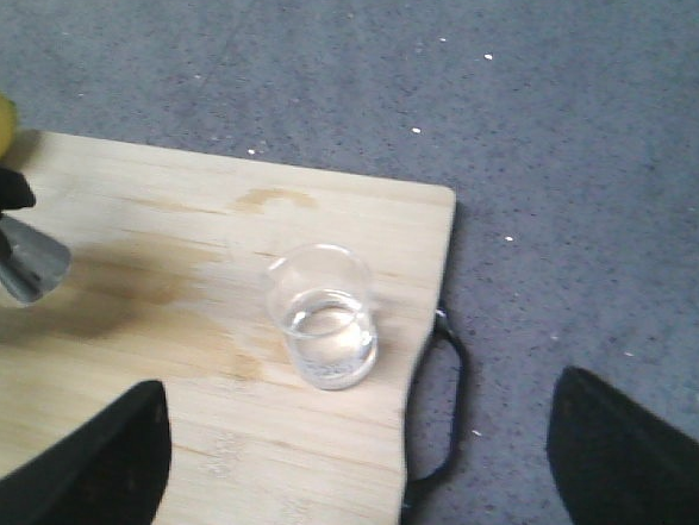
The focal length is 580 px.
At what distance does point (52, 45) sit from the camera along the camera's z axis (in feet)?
1.688

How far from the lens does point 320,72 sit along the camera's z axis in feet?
1.528

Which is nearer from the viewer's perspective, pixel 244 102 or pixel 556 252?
pixel 556 252

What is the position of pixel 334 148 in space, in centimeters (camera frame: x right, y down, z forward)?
(-1.1, -8.1, 41.4)

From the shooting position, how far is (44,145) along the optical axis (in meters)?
0.411

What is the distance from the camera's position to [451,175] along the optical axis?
1.277ft

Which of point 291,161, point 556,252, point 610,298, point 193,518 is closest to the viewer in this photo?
point 193,518

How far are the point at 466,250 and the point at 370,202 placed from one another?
0.213 feet

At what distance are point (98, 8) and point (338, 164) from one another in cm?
31.1

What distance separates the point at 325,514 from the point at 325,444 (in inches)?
1.19

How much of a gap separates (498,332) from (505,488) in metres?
0.082

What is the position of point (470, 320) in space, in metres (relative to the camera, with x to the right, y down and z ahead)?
(0.068, 0.033, 0.324)

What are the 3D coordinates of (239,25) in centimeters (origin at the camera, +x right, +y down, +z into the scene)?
(-9.5, -20.6, 51.1)

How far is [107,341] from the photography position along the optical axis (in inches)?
12.41

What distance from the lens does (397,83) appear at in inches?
17.68

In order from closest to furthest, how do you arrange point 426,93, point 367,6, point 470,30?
point 426,93
point 470,30
point 367,6

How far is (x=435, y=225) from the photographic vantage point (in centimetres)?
34.2

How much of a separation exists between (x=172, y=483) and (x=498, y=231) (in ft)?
0.748

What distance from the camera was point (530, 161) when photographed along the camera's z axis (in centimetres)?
39.1

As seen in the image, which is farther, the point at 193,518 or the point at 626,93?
the point at 626,93

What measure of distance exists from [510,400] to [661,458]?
0.728 feet

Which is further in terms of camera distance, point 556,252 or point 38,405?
point 556,252

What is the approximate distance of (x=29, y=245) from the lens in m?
0.266
